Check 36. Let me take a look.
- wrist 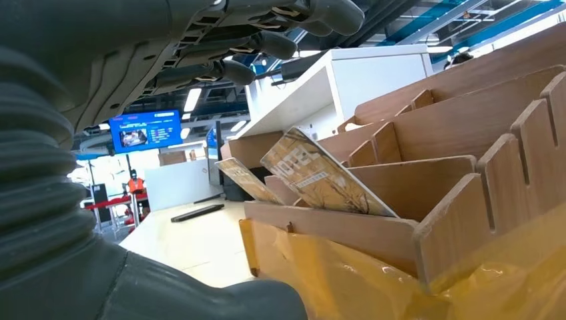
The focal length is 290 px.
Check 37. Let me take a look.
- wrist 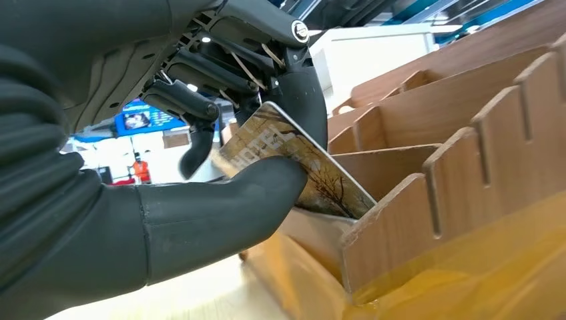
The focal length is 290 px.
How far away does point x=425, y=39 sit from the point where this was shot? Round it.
roughly 17 in
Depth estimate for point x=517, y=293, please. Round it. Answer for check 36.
roughly 3 in
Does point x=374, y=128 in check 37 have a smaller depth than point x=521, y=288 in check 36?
no
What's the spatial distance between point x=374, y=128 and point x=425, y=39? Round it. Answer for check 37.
roughly 13 in
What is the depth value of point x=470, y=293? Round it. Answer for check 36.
roughly 3 in
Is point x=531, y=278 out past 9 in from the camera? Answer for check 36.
no
